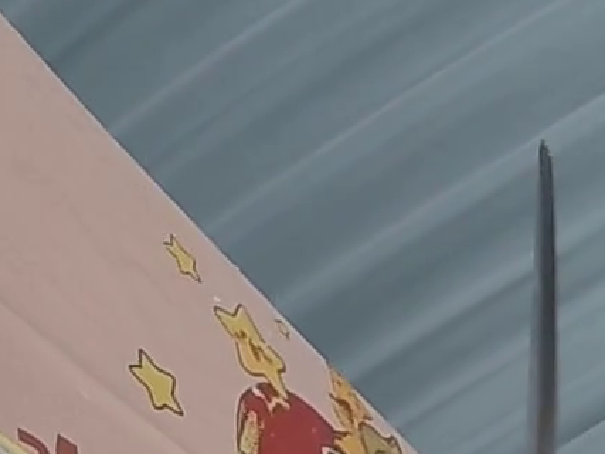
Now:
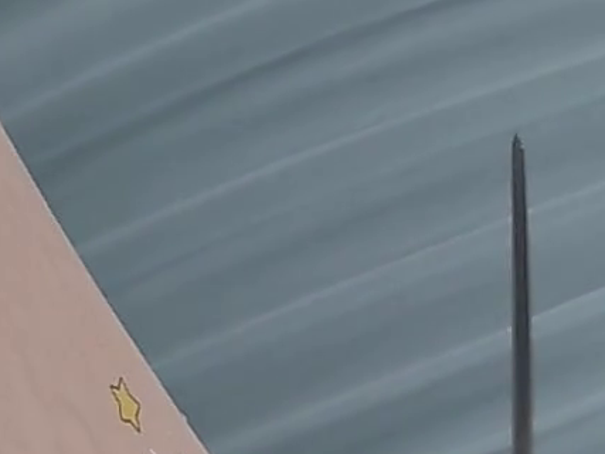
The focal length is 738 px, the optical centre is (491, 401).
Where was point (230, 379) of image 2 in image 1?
[272, 236]
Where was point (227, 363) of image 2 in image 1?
[266, 221]
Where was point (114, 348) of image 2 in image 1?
[159, 207]
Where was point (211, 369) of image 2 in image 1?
[253, 230]
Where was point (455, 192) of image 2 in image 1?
[453, 11]
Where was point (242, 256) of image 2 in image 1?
[253, 116]
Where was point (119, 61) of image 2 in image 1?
out of view
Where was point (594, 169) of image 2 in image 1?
out of view
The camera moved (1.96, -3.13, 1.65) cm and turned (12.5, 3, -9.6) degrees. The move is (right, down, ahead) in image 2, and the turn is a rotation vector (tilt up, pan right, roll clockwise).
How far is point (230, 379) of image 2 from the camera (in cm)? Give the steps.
Same point in image 1: (272, 236)
Lens distortion: too large to triangulate
Estimated depth ≈ 112.1 cm
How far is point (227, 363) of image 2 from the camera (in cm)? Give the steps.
Same point in image 1: (266, 221)
Lens distortion: too large to triangulate
Estimated depth ≈ 110.4 cm
